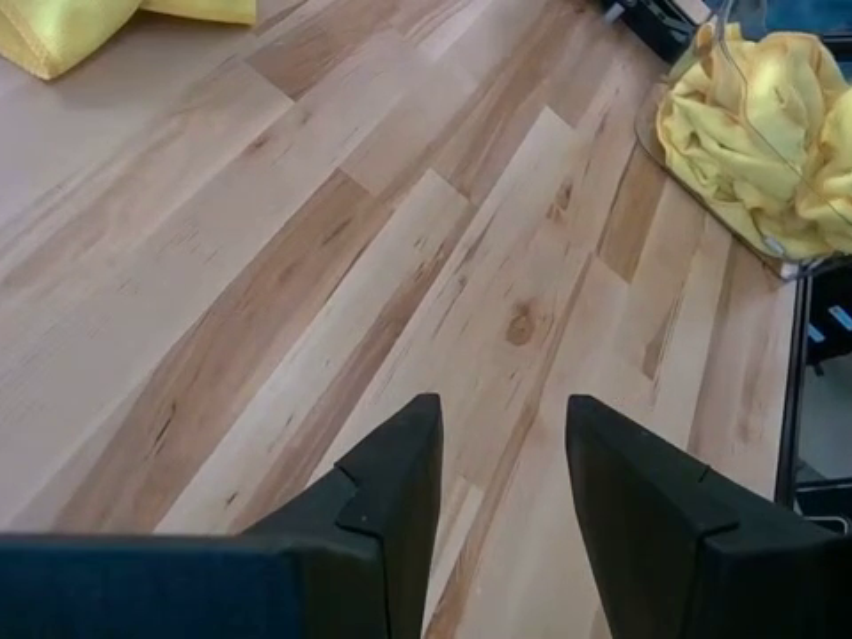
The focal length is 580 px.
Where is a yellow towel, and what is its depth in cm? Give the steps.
Position in the image: (780, 139)
Endpoints: (751, 243), (831, 57)
Apparent size = sqrt((831 - 751)**2 + (243 - 57)**2) = 202 px
Real size ~ 16.6 cm
Depth = focal length * real size / apparent size = 580 * 16.6 / 202 = 47.7 cm
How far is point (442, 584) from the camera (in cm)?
29.2
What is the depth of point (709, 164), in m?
0.511
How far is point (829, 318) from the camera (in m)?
0.754
